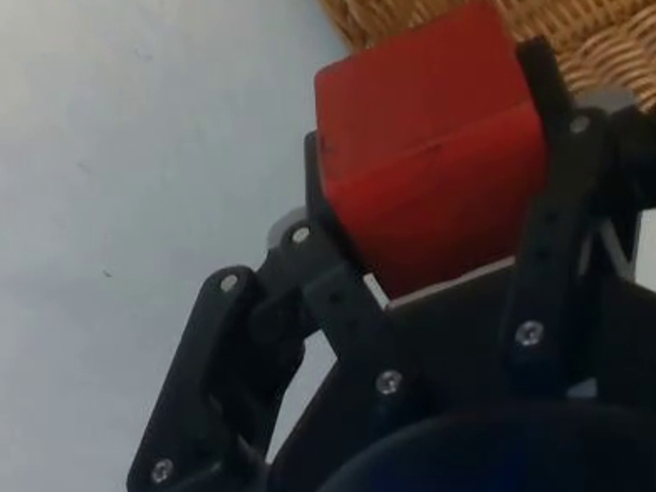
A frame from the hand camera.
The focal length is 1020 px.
Q1. what depth is the point at [237, 91] at
Answer in m. Number only.
A1. 0.475

Q2. Find the real distance, not the image one, between the point at [98, 239] and the point at [104, 212]. Answer in m. Number only.
A2. 0.019

Q3. Could you work out the distance between the point at [265, 86] and the point at [86, 232] (m)? Number only.
A3. 0.130

